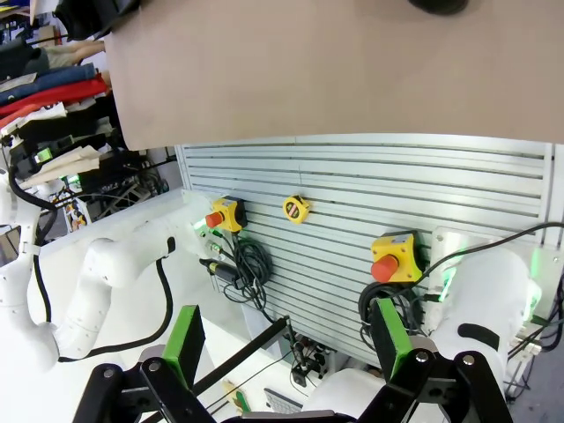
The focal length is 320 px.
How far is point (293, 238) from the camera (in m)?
0.785
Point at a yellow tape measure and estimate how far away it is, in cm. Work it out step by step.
Pixel: (296, 207)
Opposite edges: (296, 196), (296, 223)
Apparent size = 223 - 196 = 27 px
Actual size ≈ 6.3 cm
Distance from the camera = focal length * actual size / apparent size = 320 * 6.3 / 27 = 74.7 cm
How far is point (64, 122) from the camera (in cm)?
141.2
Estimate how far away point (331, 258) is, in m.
0.725
